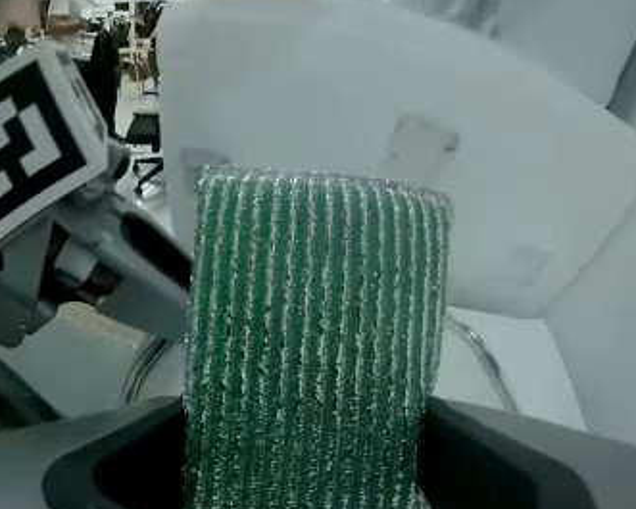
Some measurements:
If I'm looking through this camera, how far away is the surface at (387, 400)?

7.3 centimeters

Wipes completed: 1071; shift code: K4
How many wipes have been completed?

1071 wipes

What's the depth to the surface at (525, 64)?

18.5 centimeters

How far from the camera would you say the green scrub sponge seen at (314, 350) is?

7.3 centimeters

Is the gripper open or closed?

Partly open, around an object

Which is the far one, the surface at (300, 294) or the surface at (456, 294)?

the surface at (456, 294)

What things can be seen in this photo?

A green striped scrub sponge, gripper jaws, a black-and-white square marker, white panels and an office chair are in view.

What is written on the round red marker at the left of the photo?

The marker at the left is not round and red; it is square with a black-and-white pattern.

